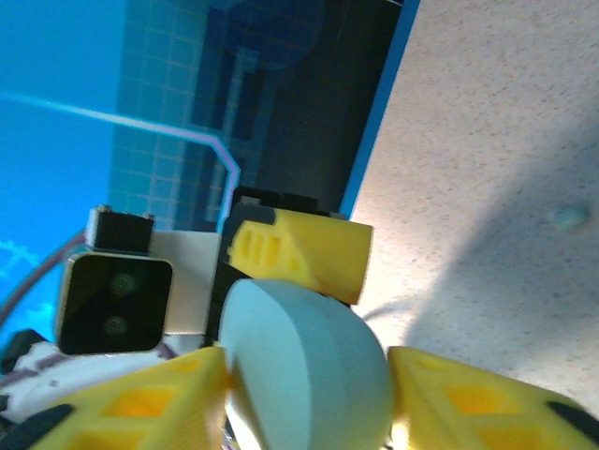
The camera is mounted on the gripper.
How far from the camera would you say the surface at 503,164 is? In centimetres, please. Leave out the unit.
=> 35.3
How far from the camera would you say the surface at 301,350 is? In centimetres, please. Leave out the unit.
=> 7.1
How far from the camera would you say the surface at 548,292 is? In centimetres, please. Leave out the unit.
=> 29.1
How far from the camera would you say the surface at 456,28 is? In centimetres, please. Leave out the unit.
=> 45.4
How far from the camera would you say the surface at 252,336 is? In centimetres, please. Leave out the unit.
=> 8.9
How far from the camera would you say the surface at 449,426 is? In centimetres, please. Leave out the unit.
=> 5.8
